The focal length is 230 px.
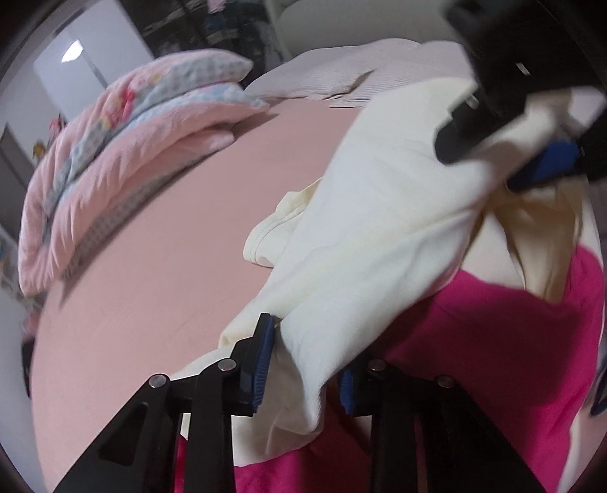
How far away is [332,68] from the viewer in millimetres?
434

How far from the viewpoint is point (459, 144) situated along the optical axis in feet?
0.220

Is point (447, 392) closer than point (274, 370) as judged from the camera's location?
Yes

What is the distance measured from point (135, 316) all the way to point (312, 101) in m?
0.545

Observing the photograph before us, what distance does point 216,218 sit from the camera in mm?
287

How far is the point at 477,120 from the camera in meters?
0.052

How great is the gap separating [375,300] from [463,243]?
52mm

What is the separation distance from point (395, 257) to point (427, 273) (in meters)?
0.017

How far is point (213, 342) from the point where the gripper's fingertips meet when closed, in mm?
94

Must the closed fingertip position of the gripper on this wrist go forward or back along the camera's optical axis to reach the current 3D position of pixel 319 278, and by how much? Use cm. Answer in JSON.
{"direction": "back", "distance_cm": 2.2}

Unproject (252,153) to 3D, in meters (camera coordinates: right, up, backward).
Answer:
(-0.086, 0.183, -0.373)

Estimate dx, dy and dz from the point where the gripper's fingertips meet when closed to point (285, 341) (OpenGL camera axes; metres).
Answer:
(-0.007, -0.004, 0.027)

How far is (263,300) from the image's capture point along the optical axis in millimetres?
126

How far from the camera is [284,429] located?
0.285 feet

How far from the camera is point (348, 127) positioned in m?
0.312

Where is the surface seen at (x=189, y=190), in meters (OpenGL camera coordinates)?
(-0.209, 0.126, -0.388)

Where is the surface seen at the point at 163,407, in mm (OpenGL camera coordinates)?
(-43, -47, -52)

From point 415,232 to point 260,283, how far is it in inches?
5.43

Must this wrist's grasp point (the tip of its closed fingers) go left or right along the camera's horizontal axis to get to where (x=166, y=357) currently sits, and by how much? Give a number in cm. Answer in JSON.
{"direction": "left", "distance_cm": 13.1}

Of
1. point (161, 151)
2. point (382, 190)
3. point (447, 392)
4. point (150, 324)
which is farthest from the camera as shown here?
point (161, 151)

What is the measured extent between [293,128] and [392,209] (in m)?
0.355

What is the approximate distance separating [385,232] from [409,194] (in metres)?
0.022

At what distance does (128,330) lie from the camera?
0.234 meters

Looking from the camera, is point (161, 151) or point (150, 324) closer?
point (150, 324)

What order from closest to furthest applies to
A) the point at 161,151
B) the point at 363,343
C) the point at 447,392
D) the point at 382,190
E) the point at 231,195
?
the point at 447,392 → the point at 363,343 → the point at 382,190 → the point at 231,195 → the point at 161,151

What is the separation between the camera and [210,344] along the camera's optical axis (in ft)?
0.581
